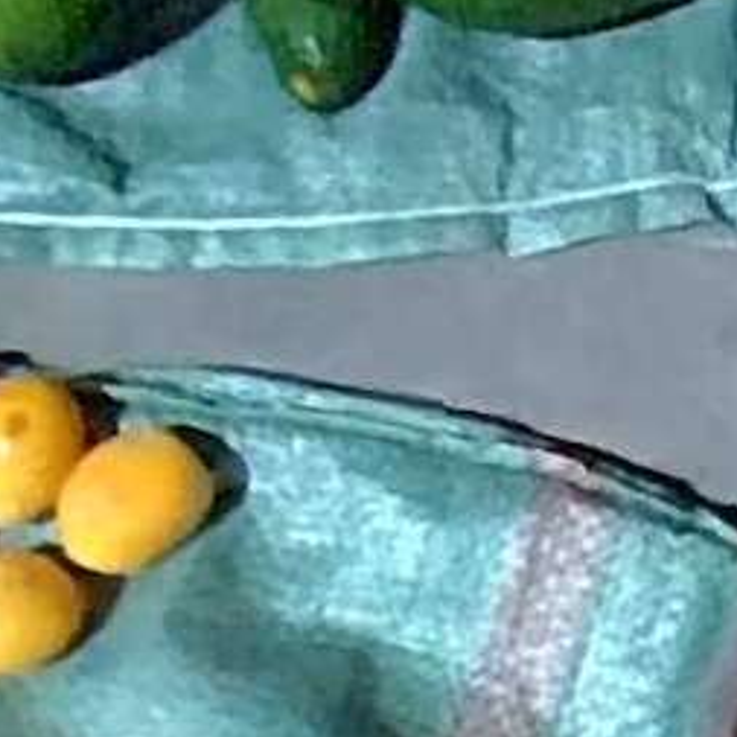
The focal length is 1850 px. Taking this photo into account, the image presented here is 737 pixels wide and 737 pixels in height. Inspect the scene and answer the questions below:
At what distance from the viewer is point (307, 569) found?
496 millimetres

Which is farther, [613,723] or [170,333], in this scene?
[170,333]

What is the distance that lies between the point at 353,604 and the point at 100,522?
2.71 inches

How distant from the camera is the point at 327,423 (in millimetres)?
505

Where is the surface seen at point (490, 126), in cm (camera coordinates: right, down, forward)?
(3.6, -7.1, 53.9)

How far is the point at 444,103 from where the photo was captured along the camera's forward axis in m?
0.543

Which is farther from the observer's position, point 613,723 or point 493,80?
point 493,80

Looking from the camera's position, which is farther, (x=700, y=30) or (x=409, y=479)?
(x=700, y=30)

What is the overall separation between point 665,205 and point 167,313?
145 millimetres

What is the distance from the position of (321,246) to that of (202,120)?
0.053m

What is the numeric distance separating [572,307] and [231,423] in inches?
3.99

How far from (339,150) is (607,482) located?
0.415 ft

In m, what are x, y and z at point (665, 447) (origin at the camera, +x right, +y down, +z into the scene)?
(0.082, 0.022, 0.510)

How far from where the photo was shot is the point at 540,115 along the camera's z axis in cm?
53.9

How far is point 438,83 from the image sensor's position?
54.5cm

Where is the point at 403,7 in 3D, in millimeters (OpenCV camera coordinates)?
(10, -107, 544)

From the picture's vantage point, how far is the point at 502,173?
534 mm

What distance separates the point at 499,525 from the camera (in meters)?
0.486

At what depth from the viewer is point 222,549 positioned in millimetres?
499

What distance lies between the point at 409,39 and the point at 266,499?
0.477ft

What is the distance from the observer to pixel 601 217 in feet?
1.731
